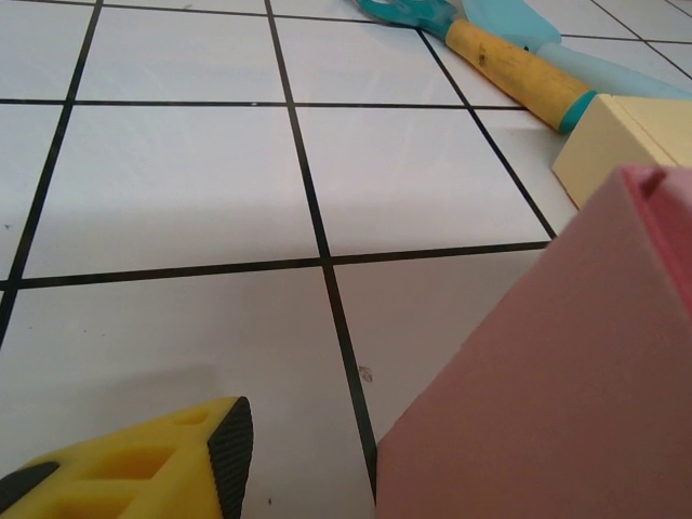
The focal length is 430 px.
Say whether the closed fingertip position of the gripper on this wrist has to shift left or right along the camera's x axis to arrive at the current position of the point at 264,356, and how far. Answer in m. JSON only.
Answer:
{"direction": "left", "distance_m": 0.025}

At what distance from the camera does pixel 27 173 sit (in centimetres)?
16.1

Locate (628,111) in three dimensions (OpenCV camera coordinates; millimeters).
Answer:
(116, -61, 172)

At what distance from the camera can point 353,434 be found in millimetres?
119

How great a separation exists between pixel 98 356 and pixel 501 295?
134 mm

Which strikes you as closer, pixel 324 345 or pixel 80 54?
pixel 324 345

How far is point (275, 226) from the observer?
16.2 cm

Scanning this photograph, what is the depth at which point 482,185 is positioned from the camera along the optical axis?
196 millimetres

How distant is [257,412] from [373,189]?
10.4 centimetres

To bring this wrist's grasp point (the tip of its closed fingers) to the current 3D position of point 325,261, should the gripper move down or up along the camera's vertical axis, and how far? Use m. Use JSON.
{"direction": "up", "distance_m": 0.034}

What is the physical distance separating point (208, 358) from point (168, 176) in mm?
82

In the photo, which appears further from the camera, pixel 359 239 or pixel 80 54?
pixel 80 54

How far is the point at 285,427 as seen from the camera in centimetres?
11.7

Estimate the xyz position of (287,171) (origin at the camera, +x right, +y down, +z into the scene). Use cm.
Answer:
(-2.4, -3.9, 18.3)

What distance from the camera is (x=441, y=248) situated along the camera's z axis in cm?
16.8

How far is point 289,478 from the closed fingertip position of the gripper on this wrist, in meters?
0.03

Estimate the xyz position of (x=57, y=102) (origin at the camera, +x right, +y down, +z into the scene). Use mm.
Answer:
(-128, -71, 189)

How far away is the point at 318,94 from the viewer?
223mm

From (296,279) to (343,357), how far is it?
0.107ft

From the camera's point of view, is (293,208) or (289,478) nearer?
(289,478)

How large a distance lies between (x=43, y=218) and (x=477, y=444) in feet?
0.51

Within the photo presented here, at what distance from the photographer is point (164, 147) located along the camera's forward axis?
0.18m

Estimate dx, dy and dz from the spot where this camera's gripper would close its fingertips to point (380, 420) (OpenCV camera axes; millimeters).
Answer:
(9, 11, 29)

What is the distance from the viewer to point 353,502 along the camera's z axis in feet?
0.36

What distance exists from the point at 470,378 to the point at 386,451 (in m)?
0.05

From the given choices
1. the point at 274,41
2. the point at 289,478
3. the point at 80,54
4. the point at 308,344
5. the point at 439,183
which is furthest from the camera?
the point at 274,41

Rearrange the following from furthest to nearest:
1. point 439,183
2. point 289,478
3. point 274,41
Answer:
point 274,41, point 439,183, point 289,478
